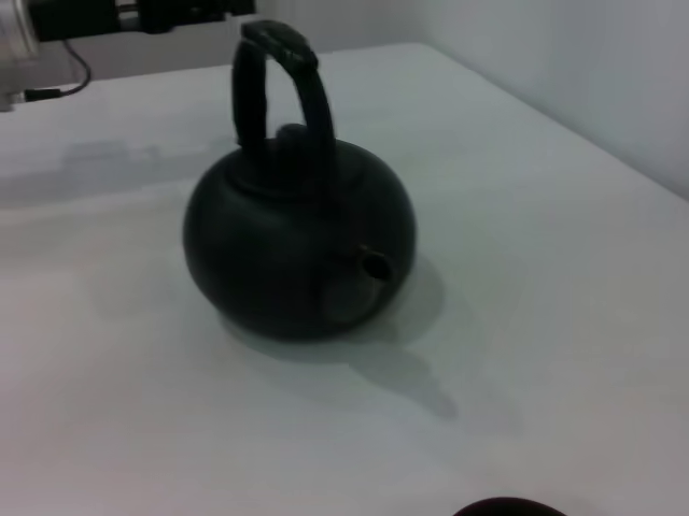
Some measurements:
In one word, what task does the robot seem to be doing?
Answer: Grasping
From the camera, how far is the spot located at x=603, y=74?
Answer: ~21.4 in.
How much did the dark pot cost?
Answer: The photo doesn't show a price, so I can't tell.
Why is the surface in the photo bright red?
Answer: The surface isn't bright red; it is a pale whitish colour.
